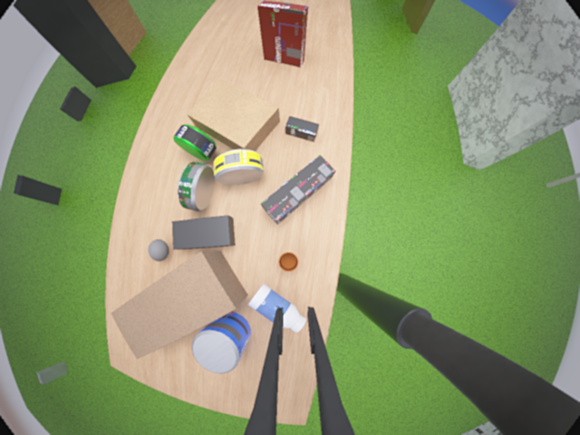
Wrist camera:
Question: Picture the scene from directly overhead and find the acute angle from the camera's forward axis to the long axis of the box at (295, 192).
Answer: 48 degrees.

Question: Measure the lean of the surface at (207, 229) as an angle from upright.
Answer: 90 degrees.

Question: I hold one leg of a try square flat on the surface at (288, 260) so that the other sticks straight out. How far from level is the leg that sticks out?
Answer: 90 degrees.

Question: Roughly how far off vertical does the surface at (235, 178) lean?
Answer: 0 degrees.

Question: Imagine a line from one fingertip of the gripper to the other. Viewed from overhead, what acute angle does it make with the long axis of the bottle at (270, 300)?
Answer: 38 degrees.

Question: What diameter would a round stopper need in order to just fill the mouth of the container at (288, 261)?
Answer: 3.0 centimeters.

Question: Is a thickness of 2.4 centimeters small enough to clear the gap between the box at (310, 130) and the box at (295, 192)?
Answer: Yes.

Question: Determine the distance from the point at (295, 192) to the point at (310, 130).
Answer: 12.6 centimeters.

